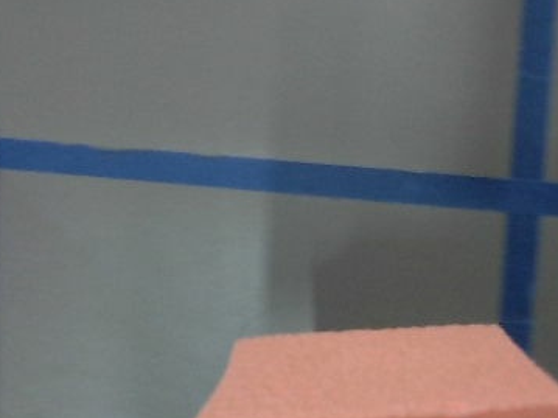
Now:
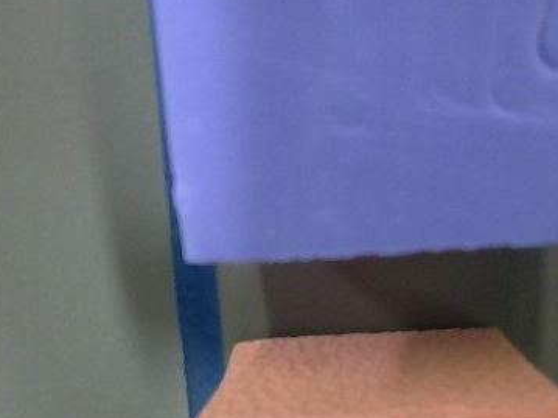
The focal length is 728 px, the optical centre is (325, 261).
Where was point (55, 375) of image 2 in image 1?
out of view
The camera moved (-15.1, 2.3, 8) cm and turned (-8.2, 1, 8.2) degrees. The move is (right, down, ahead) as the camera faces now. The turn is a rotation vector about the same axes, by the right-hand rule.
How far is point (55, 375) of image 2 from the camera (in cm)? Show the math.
In image 1: out of view, so can't triangulate
Depth ≈ 16.8 cm
